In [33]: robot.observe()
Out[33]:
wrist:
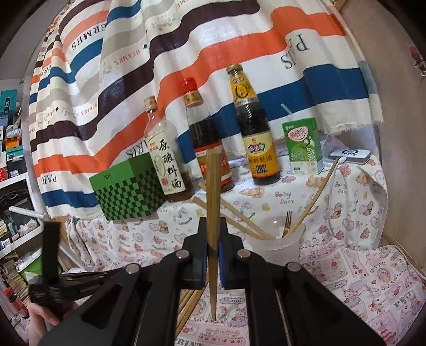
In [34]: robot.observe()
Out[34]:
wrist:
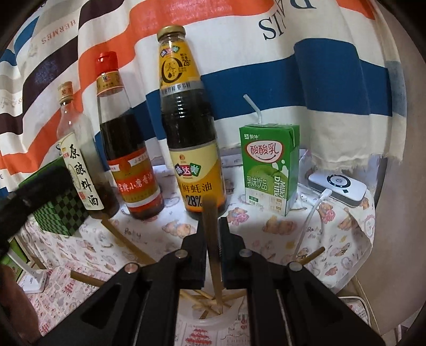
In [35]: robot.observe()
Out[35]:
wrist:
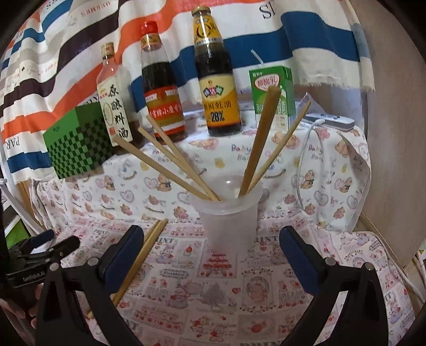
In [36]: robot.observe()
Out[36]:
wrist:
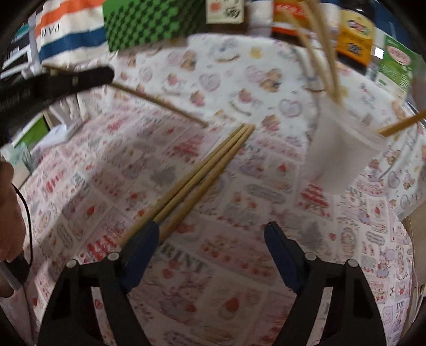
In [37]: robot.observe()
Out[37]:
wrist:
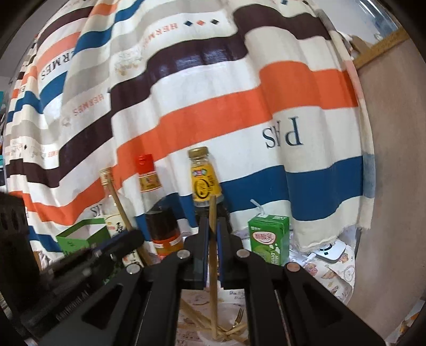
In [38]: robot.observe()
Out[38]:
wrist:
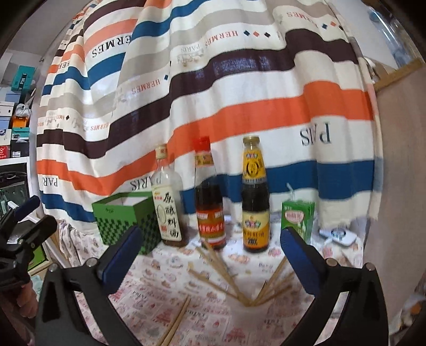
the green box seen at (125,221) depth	33.2 cm.
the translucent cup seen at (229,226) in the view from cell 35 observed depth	18.8 cm.
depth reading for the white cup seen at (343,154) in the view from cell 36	12.5 cm.
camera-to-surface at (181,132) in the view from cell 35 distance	28.0 cm.
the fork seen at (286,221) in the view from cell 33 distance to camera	26.2 cm.
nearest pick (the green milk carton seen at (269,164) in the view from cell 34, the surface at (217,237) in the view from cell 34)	The surface at (217,237) in the view from cell 34.
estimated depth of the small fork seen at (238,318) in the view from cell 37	21.9 cm.
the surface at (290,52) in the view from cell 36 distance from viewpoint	14.3 cm.
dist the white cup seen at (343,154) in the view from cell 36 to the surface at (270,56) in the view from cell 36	15.1 cm.
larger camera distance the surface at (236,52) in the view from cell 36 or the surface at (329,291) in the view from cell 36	The surface at (236,52) in the view from cell 36.
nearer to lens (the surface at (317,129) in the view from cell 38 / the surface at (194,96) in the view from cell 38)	The surface at (317,129) in the view from cell 38.
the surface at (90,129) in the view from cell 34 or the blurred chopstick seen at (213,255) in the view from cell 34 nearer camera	The blurred chopstick seen at (213,255) in the view from cell 34.
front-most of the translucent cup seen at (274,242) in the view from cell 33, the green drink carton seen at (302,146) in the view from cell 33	The translucent cup.
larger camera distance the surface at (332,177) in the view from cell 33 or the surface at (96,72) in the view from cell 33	The surface at (96,72) in the view from cell 33.
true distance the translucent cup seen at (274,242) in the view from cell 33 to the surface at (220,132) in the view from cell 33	24.8 cm.
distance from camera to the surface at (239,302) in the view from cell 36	9.9 cm.
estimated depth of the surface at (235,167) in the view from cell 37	27.1 cm.
